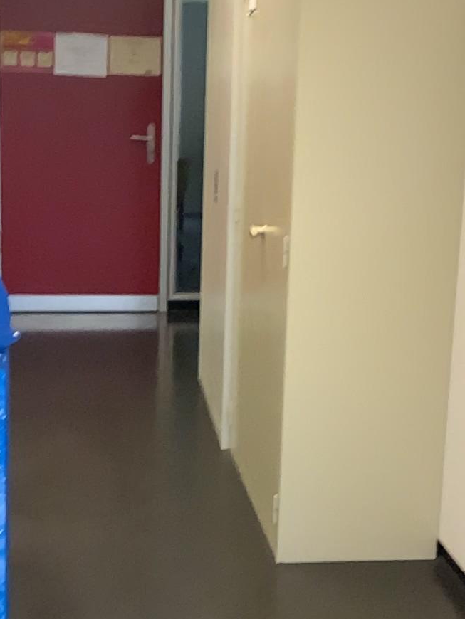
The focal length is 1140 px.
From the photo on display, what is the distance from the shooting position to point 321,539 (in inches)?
136

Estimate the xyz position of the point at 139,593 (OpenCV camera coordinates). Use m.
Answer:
(-0.26, 0.80, 3.22)

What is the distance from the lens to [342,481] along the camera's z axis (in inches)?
135

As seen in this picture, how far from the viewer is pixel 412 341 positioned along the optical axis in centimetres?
337

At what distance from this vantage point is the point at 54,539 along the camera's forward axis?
355 cm

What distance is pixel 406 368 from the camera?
3.38m

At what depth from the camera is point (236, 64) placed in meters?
4.32

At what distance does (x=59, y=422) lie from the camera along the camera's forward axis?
4.67m

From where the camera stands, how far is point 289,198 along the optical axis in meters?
3.21

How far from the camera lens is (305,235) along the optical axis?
324cm
